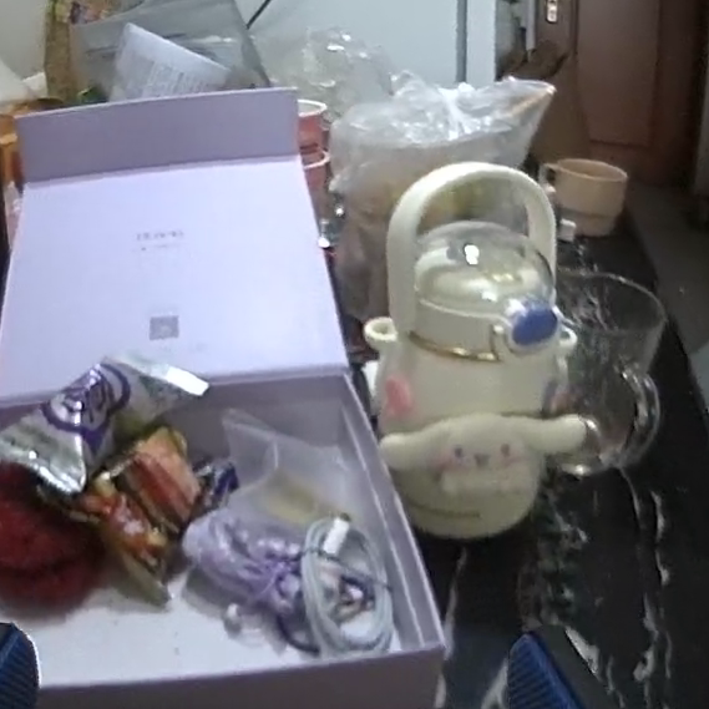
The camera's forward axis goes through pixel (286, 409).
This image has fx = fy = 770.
What is the position of the cream kettle-shaped bottle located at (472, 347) expressed in the camera frame? Axes: x forward, y right, z down. Answer in millimetres. (350, 94, -36)
